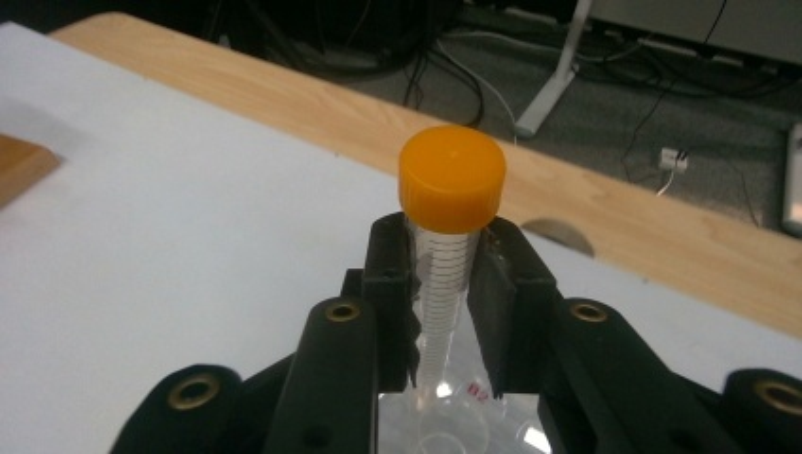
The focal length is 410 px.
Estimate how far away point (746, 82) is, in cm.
152.1
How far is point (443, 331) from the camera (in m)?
0.095
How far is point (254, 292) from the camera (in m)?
0.210
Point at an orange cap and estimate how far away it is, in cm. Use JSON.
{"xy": [453, 165], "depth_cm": 6.5}
